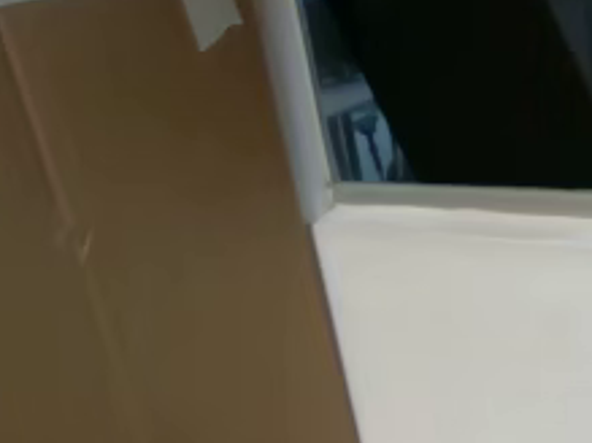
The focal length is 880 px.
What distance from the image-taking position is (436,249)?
74.2 centimetres

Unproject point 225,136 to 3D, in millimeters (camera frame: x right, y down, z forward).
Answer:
(-51, -67, 738)

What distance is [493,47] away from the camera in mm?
684

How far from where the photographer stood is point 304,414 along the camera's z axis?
819 mm

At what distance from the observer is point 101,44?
65.3 centimetres

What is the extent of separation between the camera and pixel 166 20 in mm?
690

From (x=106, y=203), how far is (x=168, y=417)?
171mm

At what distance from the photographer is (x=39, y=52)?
0.62 meters

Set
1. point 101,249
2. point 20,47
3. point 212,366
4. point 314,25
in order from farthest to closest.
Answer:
point 314,25, point 212,366, point 101,249, point 20,47

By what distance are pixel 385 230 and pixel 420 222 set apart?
3.8 centimetres

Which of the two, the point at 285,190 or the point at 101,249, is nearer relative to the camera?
the point at 101,249

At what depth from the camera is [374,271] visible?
79.7 centimetres

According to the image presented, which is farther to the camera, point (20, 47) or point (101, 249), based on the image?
point (101, 249)

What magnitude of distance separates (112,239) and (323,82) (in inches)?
9.79

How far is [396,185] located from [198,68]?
19.6cm

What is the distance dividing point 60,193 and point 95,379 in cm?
13.2

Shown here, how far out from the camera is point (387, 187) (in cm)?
79.6

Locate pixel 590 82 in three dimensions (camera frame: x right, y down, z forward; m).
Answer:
(0.219, -0.106, 0.637)

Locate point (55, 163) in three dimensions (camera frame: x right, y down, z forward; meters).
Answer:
(-0.151, -0.037, 0.634)

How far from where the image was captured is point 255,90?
2.484 ft

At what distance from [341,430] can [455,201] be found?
0.872 feet

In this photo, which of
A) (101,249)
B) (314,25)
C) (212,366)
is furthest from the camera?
(314,25)

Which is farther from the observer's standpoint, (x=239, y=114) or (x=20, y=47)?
(x=239, y=114)
